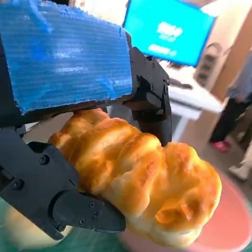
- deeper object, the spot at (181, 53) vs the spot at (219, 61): The spot at (219, 61).
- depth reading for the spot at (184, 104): 1128 mm.
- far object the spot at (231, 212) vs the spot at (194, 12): The spot at (194, 12).
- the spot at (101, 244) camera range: 260 mm.
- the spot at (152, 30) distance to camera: 1041 mm.
